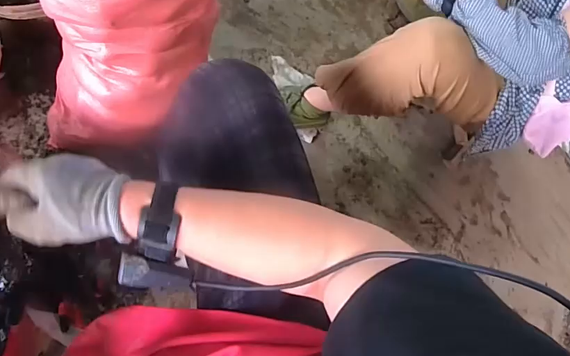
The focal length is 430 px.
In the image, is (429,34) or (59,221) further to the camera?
(429,34)

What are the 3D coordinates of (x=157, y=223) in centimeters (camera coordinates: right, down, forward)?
(-11.0, 4.0, 35.5)

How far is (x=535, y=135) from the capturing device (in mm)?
829

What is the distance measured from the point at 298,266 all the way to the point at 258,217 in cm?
5.5

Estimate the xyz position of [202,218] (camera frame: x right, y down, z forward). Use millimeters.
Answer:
(-71, 34, 361)

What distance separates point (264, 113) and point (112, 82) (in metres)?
0.361

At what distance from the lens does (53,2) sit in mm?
494

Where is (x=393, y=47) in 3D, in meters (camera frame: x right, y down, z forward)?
(0.155, -0.188, 0.584)

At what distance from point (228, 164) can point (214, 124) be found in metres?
0.047

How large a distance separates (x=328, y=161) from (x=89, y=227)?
0.704 metres

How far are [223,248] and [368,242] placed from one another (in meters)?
0.123

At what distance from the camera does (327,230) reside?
35.2cm

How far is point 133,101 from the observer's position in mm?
713

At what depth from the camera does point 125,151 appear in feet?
2.550

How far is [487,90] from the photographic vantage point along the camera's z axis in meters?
0.676

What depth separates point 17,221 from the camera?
0.359 metres

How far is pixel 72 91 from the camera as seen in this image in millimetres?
761

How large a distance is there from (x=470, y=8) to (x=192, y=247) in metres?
0.524

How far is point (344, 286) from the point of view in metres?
0.320
